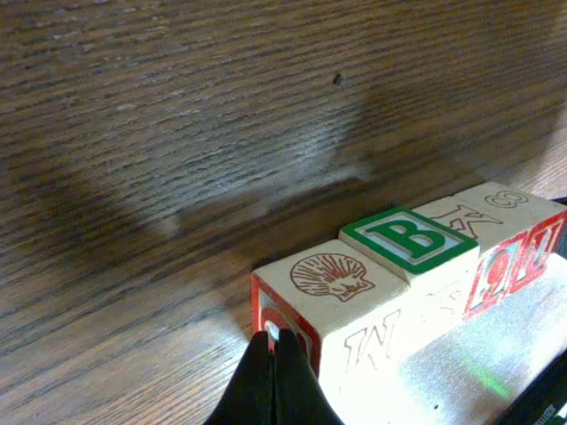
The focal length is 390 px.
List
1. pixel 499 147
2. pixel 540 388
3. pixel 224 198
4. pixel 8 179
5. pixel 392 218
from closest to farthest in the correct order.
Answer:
pixel 8 179 < pixel 224 198 < pixel 392 218 < pixel 499 147 < pixel 540 388

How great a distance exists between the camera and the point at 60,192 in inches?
2.77

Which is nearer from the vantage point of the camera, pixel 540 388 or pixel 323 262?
pixel 323 262

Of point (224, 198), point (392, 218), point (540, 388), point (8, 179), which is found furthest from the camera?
point (540, 388)

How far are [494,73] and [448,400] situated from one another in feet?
0.691

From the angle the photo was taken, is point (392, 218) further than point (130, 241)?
Yes

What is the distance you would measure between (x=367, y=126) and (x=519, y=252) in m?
0.073

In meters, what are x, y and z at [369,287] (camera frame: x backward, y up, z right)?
(-0.099, -0.019, 0.022)

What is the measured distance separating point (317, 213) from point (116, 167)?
0.058 meters

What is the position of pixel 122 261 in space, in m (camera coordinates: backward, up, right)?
(-0.082, -0.011, -0.035)

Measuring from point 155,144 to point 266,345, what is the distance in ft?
0.160

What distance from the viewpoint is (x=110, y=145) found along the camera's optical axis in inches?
2.85

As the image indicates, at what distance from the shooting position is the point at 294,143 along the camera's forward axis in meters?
0.098

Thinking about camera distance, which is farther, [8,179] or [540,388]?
[540,388]

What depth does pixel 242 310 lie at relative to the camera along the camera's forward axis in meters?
0.109

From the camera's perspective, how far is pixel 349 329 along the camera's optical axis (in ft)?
0.293

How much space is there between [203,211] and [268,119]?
26 mm

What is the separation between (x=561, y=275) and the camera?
0.296m

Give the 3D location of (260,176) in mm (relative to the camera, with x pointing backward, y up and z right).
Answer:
(-95, 9, -6)

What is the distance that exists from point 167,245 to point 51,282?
24 mm

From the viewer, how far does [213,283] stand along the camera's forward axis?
10.0 centimetres

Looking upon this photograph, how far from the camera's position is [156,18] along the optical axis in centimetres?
6.9

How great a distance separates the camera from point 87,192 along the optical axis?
0.073m
